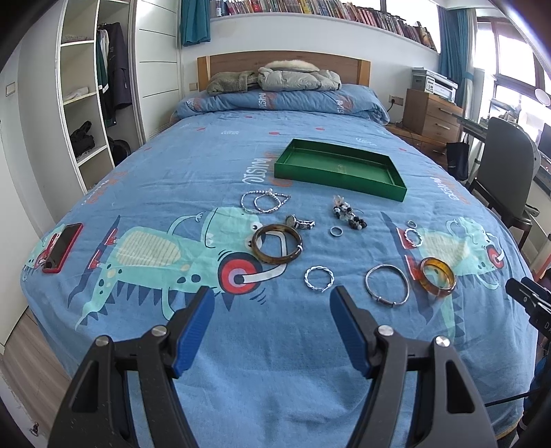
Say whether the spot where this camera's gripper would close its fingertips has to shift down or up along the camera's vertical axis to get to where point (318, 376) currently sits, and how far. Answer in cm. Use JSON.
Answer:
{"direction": "down", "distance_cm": 11.9}

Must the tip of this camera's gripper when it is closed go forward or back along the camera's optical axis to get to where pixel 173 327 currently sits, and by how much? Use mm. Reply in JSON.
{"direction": "back", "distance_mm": 56}

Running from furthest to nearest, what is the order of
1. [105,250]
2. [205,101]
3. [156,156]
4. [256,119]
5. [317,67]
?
1. [317,67]
2. [205,101]
3. [256,119]
4. [156,156]
5. [105,250]

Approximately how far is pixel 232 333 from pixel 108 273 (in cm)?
24.0

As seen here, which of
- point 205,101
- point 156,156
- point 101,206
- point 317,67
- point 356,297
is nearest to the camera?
point 356,297

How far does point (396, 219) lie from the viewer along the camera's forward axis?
0.355 metres

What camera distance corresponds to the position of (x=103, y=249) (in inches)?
12.25

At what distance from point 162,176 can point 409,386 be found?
2.176 feet

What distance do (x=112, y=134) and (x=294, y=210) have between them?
169.4 centimetres

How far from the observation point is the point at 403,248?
0.305m

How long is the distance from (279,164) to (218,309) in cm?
32.3

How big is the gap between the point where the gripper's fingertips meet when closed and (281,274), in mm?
153

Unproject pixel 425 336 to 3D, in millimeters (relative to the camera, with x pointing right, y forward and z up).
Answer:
(200, 197, -137)

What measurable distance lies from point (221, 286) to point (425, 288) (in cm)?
29.5

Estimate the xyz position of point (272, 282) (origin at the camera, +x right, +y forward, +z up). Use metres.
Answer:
(0.000, 0.273, -0.066)

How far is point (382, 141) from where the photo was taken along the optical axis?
0.823 metres

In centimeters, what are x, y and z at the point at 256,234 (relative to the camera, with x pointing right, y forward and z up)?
(-2.5, 32.4, -0.4)

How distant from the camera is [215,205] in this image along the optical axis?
15.36 inches

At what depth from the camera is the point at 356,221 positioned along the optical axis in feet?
1.128

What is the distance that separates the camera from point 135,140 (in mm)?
1260

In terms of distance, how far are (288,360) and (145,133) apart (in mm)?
1672

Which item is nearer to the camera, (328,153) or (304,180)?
(304,180)

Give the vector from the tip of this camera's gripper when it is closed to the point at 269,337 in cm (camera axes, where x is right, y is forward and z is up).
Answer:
(-0.4, 8.8, -8.4)

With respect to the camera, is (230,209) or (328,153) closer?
(230,209)

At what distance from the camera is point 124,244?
319 mm

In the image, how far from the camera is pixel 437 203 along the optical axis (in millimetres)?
409

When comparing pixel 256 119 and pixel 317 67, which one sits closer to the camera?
pixel 256 119
